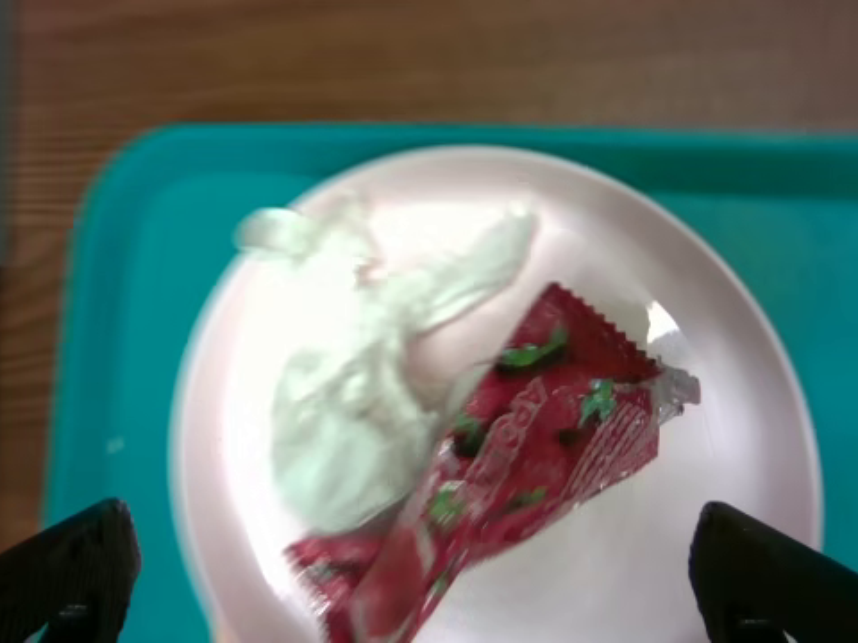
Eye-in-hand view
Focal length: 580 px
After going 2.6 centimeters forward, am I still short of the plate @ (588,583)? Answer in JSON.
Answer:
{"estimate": true}
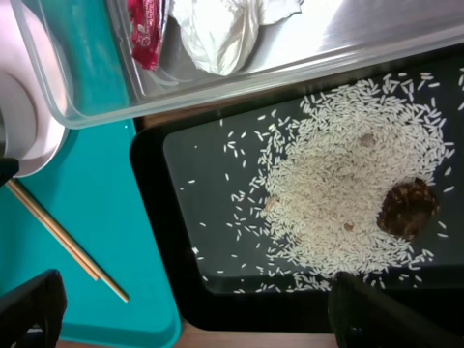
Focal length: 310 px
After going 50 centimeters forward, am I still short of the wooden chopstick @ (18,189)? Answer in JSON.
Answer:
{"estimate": false}
